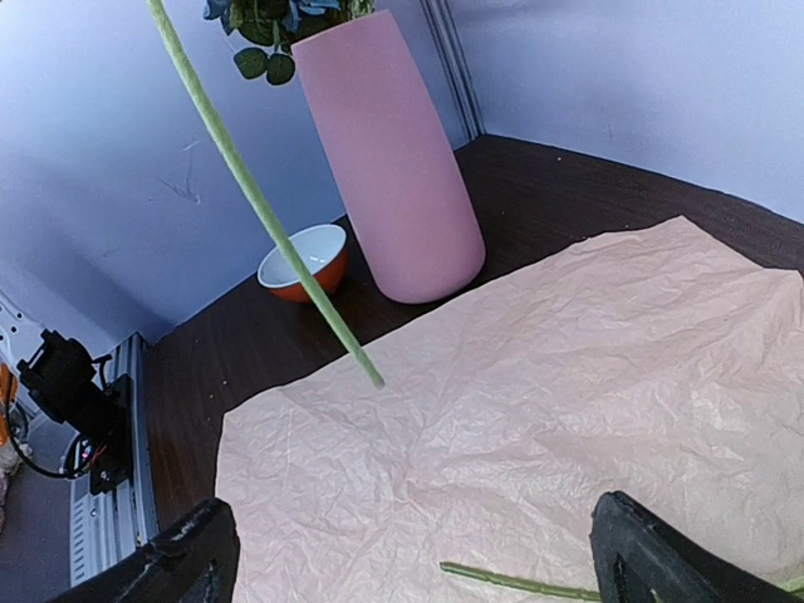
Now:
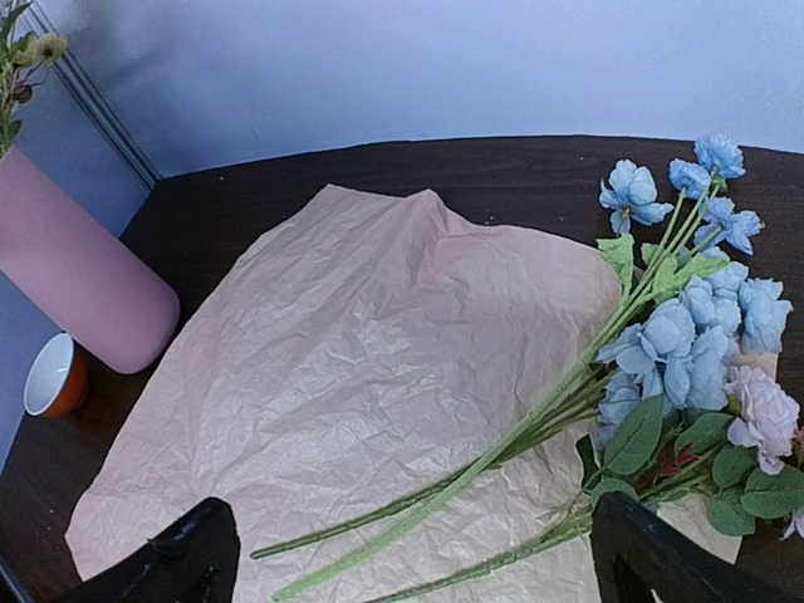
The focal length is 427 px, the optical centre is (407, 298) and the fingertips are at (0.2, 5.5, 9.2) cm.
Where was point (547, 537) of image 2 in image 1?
out of view
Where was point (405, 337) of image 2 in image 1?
[741, 419]
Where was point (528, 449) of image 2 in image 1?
out of view
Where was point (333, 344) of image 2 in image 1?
[664, 388]
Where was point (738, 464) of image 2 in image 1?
out of view
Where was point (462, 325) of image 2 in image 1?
[795, 435]
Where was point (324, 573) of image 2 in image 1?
out of view
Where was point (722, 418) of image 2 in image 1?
out of view
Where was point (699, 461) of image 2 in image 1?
out of view
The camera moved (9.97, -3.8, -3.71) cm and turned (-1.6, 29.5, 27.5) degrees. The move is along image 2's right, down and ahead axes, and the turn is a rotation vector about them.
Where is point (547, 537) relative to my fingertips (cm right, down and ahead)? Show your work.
In image 1: out of view, so can't triangulate
Depth by eye ≈ 23.4 cm
Right of the camera ≈ 9.0 cm
Down from the camera ≈ 15.3 cm
Offset = (right, down, depth) - fingertips = (9.0, 15.3, 23.4) - (0.2, 5.5, 9.2) = (8.8, 9.8, 14.2) cm
Would the fingertips close on that exact spot? no
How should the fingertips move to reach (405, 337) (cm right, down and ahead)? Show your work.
In image 1: (741, 419)
Lens distortion: too large to triangulate
Depth by eye ≈ 33.6 cm
Right of the camera = (x - centre x) * depth / focal length = (405 - 407) * 33.6 / 427 = -0.2 cm
Down from the camera = (y - centre y) * depth / focal length = (337 - 298) * 33.6 / 427 = 3.1 cm
Offset = (right, down, depth) - fingertips = (-0.2, 3.1, 33.6) - (0.2, 5.5, 9.2) = (-0.4, -2.4, 24.4) cm
Would the fingertips close on that exact spot? no
